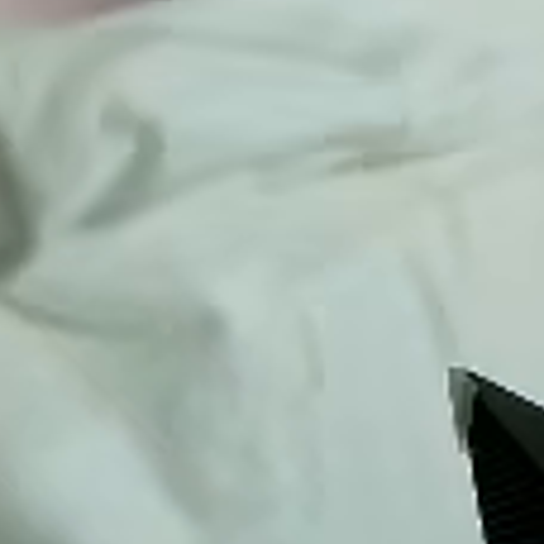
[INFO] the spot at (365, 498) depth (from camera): 0.373 m
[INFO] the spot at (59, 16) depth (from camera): 0.293 m
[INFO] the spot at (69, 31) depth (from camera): 0.294 m
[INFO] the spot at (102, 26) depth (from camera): 0.302 m
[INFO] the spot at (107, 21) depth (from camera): 0.303 m
